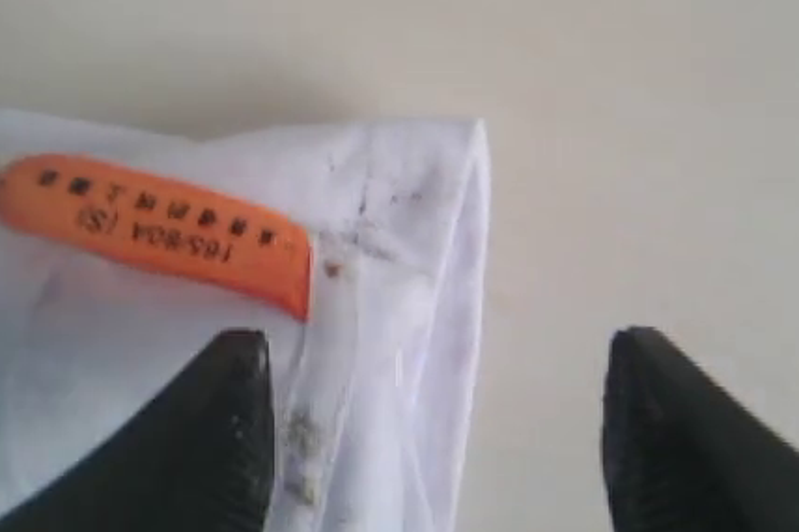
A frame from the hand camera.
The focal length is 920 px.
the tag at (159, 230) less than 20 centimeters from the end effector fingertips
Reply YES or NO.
YES

